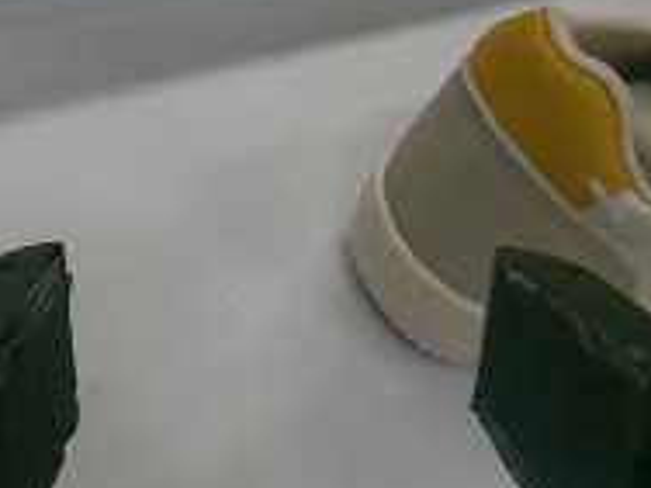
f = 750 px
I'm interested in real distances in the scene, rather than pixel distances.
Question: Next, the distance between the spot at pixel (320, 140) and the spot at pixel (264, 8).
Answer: 6.0cm

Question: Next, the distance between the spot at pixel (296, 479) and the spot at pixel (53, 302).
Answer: 8.0cm

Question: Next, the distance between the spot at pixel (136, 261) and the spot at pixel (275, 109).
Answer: 7.0cm

